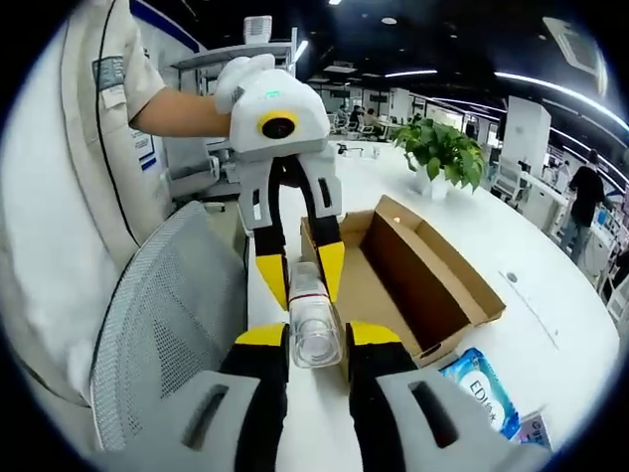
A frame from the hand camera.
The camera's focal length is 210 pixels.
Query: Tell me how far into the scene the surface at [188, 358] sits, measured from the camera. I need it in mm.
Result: 191mm
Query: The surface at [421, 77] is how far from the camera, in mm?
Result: 3996mm
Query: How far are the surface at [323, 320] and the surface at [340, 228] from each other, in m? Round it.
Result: 0.31m
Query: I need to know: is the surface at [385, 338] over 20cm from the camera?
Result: no
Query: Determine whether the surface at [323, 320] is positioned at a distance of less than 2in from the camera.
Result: no
